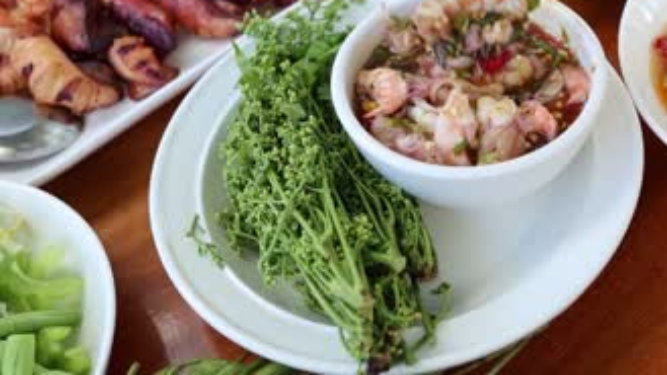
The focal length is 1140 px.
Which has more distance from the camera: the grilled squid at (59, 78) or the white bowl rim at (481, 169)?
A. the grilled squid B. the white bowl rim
A. the grilled squid
